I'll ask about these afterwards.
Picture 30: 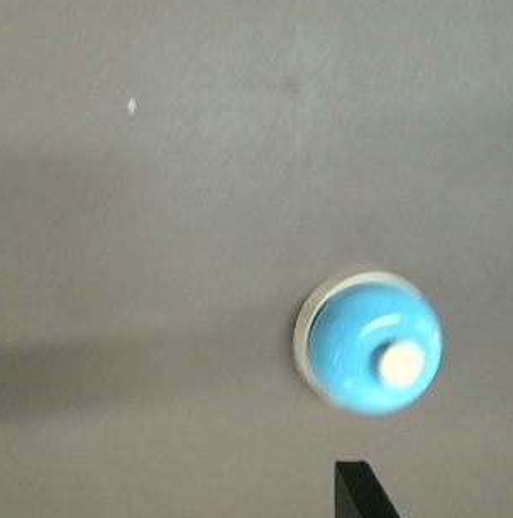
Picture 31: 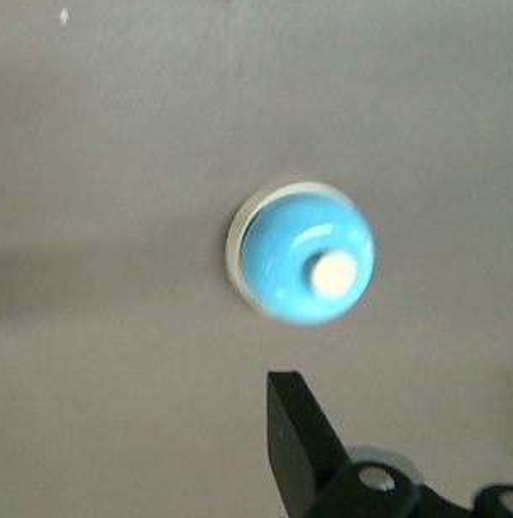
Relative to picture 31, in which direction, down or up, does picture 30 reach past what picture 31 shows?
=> up
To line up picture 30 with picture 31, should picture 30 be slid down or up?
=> up
